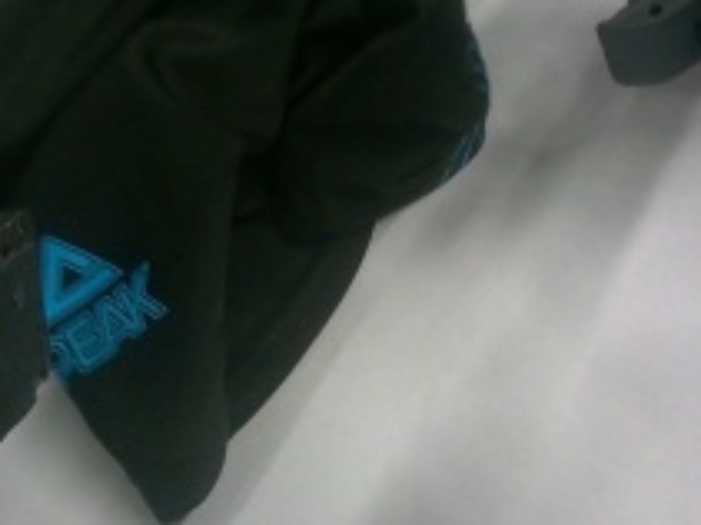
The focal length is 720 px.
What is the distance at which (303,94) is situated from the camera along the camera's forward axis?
6.83 inches

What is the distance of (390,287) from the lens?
0.665ft

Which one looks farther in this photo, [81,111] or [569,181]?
[569,181]

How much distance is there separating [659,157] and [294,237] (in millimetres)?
128

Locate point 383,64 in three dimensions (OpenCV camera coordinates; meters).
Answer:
(0.007, -0.045, 0.162)

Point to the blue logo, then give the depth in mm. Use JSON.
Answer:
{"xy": [98, 294], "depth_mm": 153}

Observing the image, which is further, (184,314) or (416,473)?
(416,473)

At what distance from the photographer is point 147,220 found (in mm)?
149

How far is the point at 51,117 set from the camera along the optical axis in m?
0.158

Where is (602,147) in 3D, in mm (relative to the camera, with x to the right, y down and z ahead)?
(84, -39, 242)

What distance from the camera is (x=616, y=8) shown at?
28.9 centimetres

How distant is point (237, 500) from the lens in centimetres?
16.7

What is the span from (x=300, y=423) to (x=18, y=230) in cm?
10.9

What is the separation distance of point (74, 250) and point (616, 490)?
0.136 m

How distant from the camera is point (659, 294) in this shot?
0.208 m

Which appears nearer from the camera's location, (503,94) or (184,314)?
(184,314)

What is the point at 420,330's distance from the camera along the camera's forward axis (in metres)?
0.195

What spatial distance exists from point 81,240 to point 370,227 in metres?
0.085
